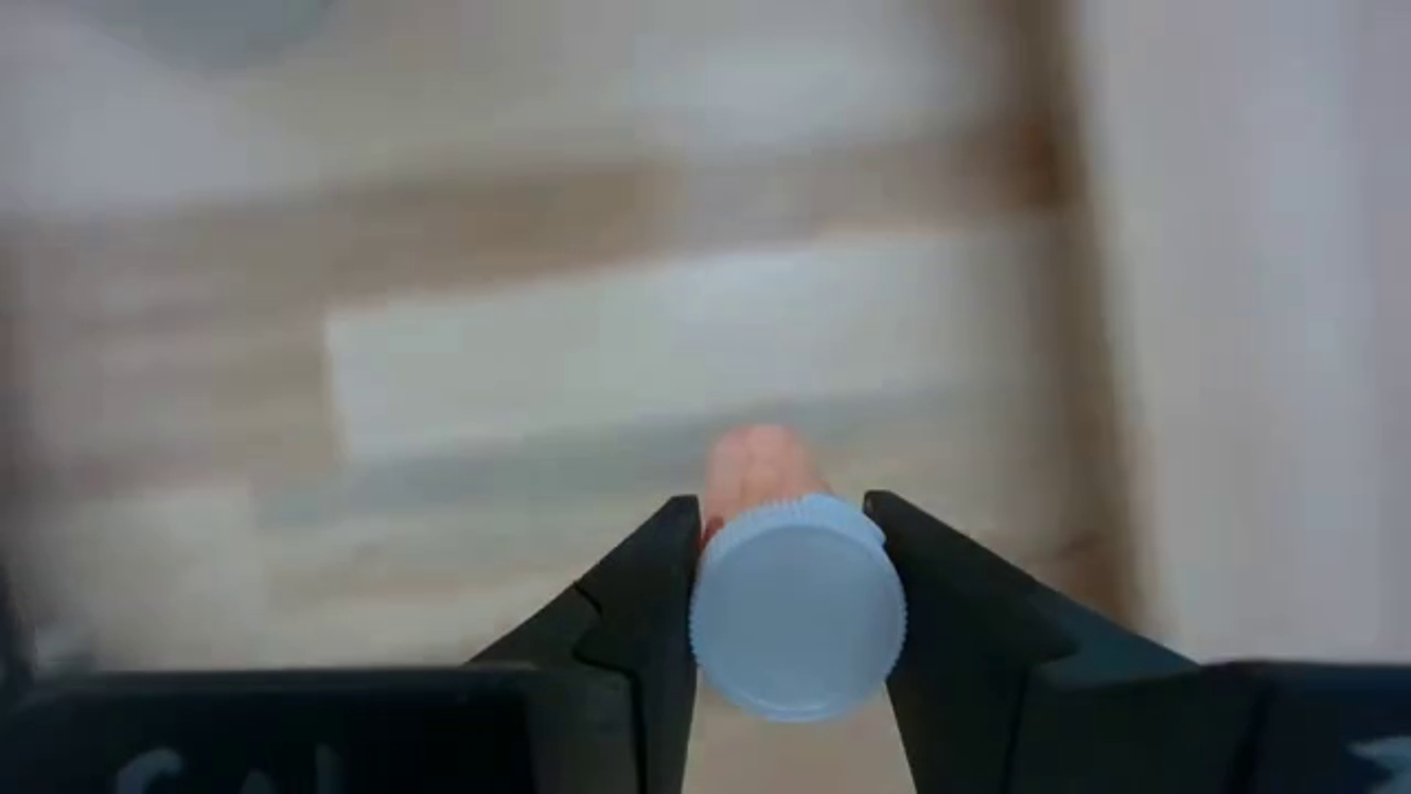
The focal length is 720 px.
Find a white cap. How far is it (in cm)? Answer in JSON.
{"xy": [796, 598], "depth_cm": 8.1}
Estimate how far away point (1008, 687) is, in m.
0.061
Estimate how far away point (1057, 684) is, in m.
0.055
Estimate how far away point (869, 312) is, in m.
0.203
